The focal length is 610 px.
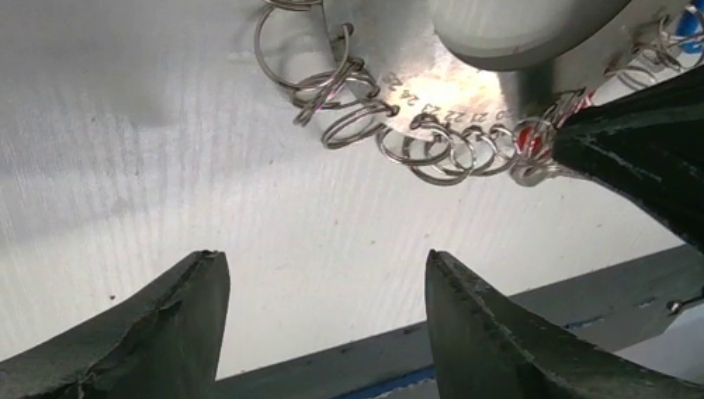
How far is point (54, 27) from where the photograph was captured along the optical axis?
0.125 meters

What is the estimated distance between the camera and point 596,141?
19.0 centimetres

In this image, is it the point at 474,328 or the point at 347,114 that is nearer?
the point at 474,328

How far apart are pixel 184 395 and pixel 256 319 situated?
0.123 m

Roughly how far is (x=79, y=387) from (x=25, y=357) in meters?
0.020

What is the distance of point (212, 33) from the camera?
0.142 m

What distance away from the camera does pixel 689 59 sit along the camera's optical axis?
0.227 meters

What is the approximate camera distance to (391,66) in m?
0.173

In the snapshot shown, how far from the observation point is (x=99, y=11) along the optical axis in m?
0.127

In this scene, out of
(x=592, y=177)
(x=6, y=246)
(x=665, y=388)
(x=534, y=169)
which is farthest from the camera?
(x=534, y=169)

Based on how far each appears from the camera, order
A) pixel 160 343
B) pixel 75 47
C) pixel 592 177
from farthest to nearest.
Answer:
pixel 592 177, pixel 75 47, pixel 160 343

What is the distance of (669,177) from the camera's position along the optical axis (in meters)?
0.179

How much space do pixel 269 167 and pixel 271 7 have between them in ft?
0.169

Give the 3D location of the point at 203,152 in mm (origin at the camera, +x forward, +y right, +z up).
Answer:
(165, -41, 13)

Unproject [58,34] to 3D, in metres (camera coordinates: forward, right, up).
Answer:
(0.126, -0.062, 0.035)

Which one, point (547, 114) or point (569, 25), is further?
point (547, 114)

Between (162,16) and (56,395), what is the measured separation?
9.5cm

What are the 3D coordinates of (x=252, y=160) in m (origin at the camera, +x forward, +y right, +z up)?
(0.175, -0.029, 0.011)

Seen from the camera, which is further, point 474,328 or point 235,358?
point 235,358

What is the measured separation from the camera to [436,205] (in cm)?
23.3

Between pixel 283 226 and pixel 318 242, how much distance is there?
0.062ft

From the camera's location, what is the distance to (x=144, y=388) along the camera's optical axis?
3.37 inches

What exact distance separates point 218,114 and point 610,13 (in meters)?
0.130
